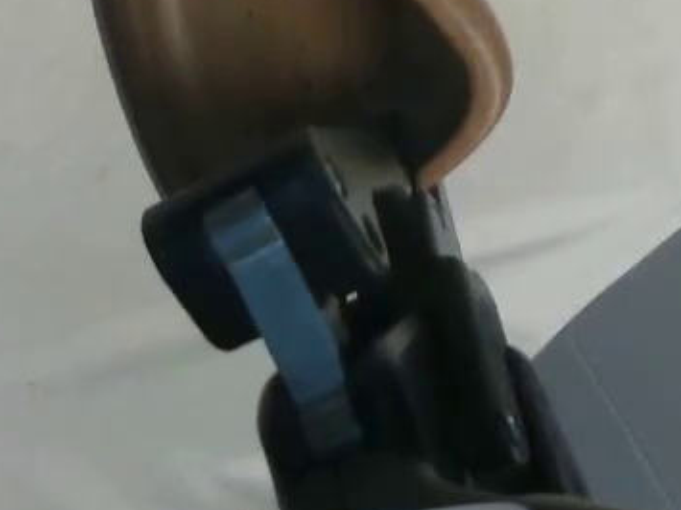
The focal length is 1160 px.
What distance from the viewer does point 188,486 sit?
2.521ft

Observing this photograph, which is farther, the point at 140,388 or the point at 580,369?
the point at 580,369

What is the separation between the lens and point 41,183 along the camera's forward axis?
0.471 m

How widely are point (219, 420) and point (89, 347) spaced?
14.6cm

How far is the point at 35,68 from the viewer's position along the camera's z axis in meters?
0.422

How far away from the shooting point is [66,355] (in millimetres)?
581

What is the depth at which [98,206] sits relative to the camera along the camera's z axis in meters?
0.498

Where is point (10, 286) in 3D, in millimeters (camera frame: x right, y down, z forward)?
(-149, 14, 516)

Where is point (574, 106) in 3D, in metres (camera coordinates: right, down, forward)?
(0.112, -0.071, 0.586)

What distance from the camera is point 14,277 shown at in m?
0.513

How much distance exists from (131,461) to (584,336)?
89.4cm

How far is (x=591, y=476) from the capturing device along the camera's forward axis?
1462 millimetres

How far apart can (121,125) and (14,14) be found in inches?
2.97

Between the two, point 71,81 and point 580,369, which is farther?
point 580,369

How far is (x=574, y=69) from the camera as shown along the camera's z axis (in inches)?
22.14

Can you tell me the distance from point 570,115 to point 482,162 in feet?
0.156

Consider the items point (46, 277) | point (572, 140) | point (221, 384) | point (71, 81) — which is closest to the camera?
point (71, 81)
